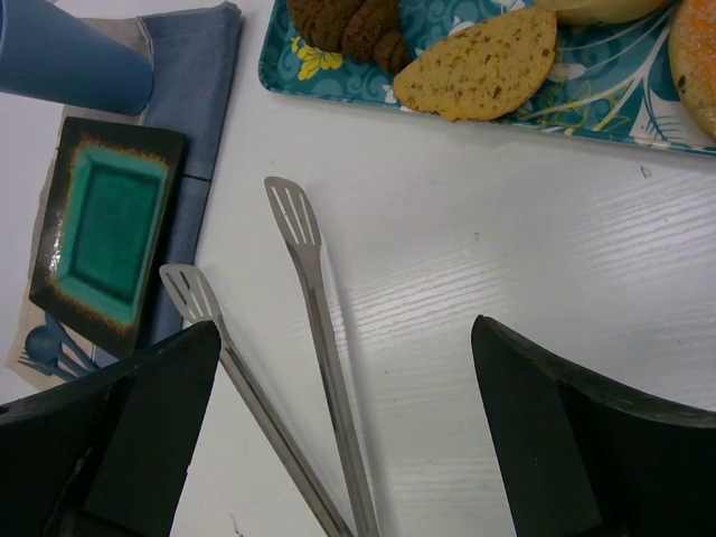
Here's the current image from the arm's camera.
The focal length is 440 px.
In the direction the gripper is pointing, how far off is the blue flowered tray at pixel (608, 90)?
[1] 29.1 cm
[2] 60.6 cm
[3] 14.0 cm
[3] 14.0 cm

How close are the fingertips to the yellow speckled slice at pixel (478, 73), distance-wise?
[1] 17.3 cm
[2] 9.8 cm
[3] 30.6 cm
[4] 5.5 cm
[1] 17.3 cm

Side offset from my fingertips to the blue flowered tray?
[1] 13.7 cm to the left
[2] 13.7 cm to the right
[2] 13.7 cm to the right

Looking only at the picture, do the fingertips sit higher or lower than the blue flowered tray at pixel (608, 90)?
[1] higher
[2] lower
[2] lower

